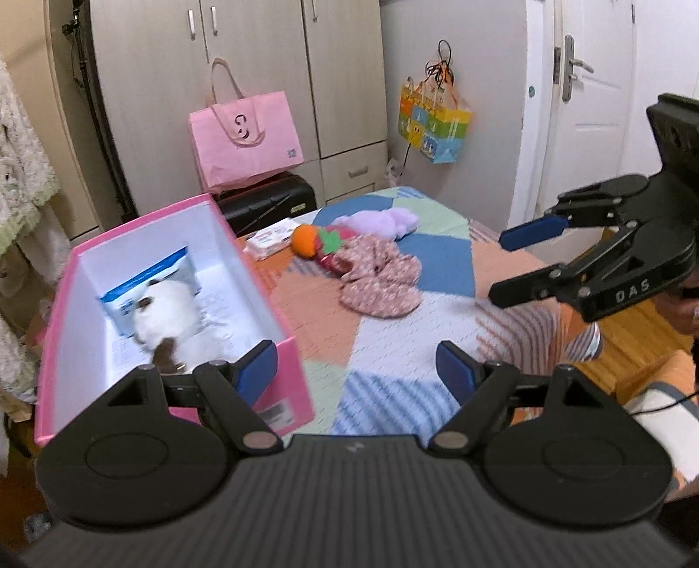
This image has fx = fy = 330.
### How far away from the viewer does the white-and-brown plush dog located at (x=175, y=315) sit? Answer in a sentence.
It's roughly 28.7 centimeters from the lens.

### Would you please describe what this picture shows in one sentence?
A robot's open gripper faces a bed with a patchwork cover, where soft toys lie beside a pink-edged white box, while another black gripper reaches in from the right.

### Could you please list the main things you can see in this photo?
Pink-edged box, soft toys, packet, bed, bags, black case, wardrobe, door, robot grippers

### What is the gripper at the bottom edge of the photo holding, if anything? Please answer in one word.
Nothing

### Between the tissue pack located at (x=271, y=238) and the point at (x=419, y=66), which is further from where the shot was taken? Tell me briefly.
Farther: the point at (x=419, y=66)

